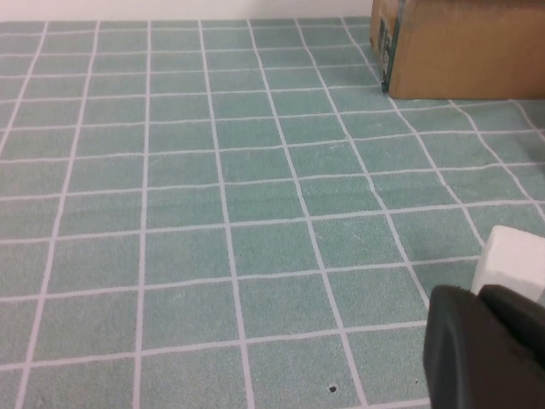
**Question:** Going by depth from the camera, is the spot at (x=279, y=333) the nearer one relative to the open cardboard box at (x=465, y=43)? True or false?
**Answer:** true

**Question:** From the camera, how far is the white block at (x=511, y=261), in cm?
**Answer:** approx. 25.5 centimeters

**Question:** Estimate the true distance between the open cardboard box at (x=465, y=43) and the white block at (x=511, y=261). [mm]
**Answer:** approx. 212 millimeters

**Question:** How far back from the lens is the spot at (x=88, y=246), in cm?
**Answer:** approx. 30.2 centimeters

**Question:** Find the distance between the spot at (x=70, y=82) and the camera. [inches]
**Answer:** approx. 17.6 inches

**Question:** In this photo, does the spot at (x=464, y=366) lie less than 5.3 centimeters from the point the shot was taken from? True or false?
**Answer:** false

